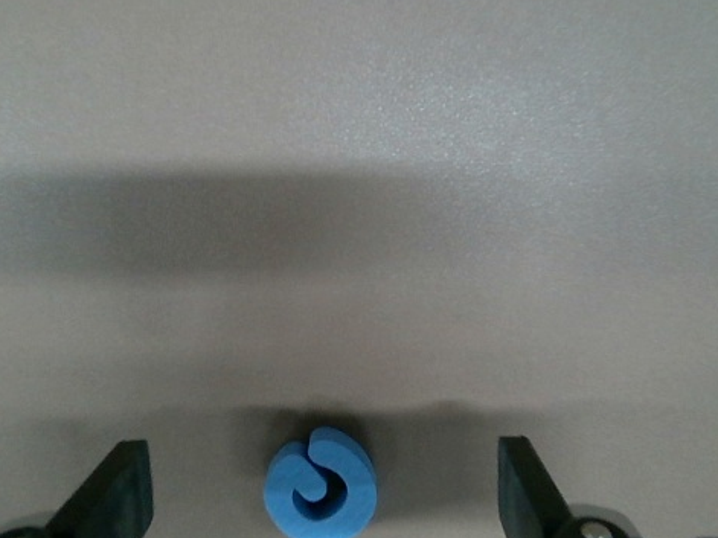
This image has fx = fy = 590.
In the hand cam, gripper up or down to aim squarely at the blue curled letter at (317, 486)? Answer in a sentence. Camera frame says down.
How far laterally do the gripper fingers have to travel to be aligned with the blue curled letter at (317, 486), in inches? Tell me briefly. Close to 0.1 in to the left.
Depth reading at the blue curled letter at (317, 486), in inches? Answer in a sentence. The blue curled letter at (317, 486) sits about 6.6 in away.
